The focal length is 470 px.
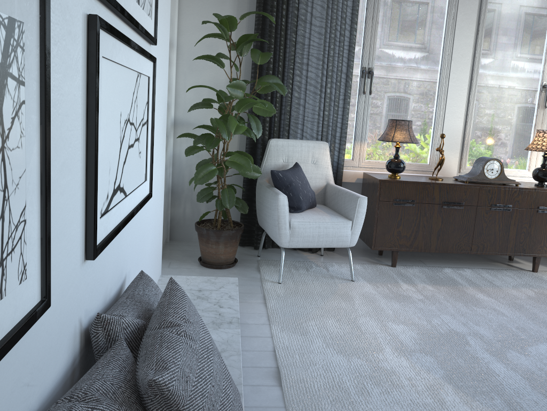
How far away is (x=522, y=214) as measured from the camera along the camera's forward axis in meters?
3.25

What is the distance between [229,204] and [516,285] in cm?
193

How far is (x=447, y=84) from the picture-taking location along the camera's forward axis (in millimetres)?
3567

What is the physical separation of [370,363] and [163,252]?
176 cm

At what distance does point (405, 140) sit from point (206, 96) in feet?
4.68

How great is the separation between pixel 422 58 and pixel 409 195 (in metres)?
1.11

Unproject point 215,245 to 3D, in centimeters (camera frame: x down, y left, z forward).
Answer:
(36, 36, 294)

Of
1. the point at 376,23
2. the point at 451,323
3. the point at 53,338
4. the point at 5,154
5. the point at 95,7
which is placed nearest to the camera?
the point at 5,154

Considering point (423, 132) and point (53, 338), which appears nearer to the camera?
point (53, 338)

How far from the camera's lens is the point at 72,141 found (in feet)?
3.02

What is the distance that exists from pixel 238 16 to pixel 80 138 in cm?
263

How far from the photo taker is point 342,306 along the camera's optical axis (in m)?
2.50

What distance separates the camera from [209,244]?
9.66 feet

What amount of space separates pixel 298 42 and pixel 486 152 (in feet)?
5.60

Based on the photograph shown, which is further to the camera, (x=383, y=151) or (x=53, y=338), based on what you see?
(x=383, y=151)

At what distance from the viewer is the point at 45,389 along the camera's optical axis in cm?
85

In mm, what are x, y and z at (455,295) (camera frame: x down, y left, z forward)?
(642, -1076, 2800)

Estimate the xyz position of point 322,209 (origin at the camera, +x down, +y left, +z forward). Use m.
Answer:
(0.15, -0.32, 3.07)

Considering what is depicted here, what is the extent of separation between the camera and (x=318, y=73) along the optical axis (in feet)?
10.8

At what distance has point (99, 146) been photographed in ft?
3.43

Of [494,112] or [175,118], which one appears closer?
[175,118]

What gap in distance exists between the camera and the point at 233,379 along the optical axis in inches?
58.7

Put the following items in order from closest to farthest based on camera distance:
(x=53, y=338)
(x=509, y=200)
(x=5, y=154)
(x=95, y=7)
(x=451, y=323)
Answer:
(x=5, y=154) → (x=53, y=338) → (x=95, y=7) → (x=451, y=323) → (x=509, y=200)
